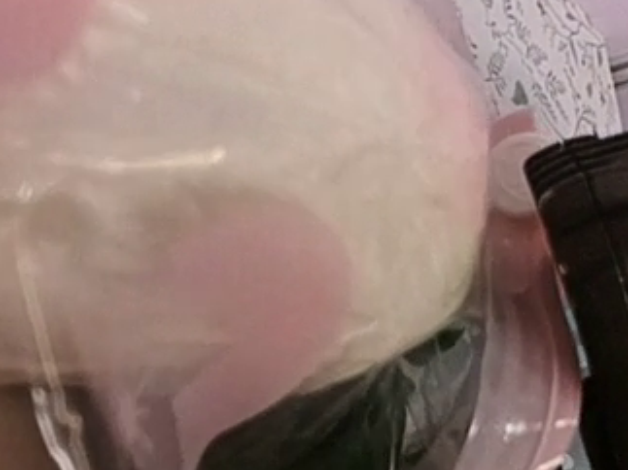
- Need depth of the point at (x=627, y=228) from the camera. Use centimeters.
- 7.2 cm or so.
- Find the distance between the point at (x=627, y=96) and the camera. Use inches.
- It's roughly 28.6 in from the lens.
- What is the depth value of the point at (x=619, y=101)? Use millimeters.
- Somewhere near 731 mm.
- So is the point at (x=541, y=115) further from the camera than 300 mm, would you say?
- yes
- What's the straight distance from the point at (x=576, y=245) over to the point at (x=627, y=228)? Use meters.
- 0.007 m or so.
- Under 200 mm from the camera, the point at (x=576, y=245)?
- yes
